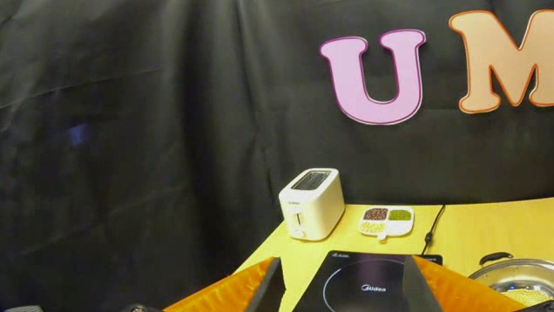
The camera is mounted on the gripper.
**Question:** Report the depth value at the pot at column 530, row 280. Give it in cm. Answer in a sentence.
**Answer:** The pot at column 530, row 280 is at a depth of 30.5 centimetres.

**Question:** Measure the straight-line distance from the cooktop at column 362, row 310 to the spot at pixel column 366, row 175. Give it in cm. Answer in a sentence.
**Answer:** The estimated distance from the spot at pixel column 366, row 175 to the cooktop at column 362, row 310 is 50.3 centimetres.

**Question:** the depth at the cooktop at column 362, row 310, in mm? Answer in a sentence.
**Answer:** Relative to the camera, the cooktop at column 362, row 310 sits at a depth of 407 millimetres.

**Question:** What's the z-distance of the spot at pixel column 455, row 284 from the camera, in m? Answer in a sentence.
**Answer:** Along the camera's viewing axis, the spot at pixel column 455, row 284 is 0.098 metres out.

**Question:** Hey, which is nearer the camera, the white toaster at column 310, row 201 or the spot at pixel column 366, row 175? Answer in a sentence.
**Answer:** Between the white toaster at column 310, row 201 and the spot at pixel column 366, row 175, the one that comes first in depth is the white toaster at column 310, row 201.

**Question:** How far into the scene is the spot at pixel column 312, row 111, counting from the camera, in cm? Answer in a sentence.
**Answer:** The range from the camera to the spot at pixel column 312, row 111 is 83.1 centimetres.

